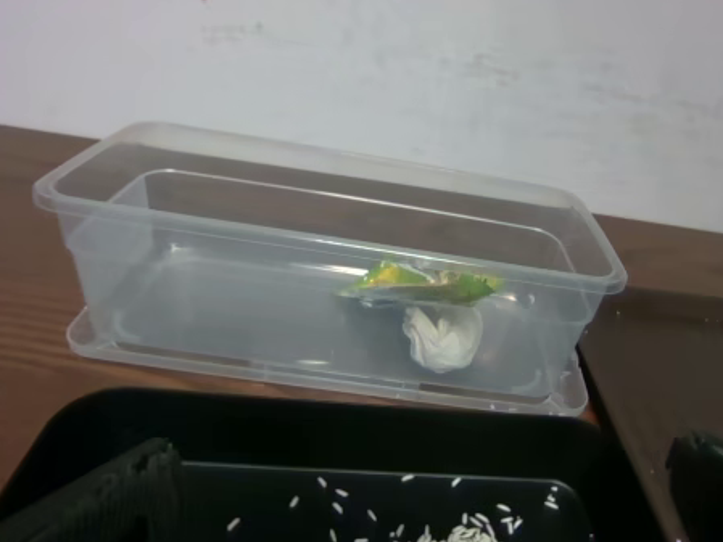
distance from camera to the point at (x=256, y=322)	312 mm
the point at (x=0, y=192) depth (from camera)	494 mm
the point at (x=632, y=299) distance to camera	430 mm
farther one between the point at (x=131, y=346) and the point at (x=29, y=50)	The point at (x=29, y=50)
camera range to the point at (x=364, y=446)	272 mm
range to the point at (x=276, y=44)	528 mm
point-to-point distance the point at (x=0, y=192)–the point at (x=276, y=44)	280 mm
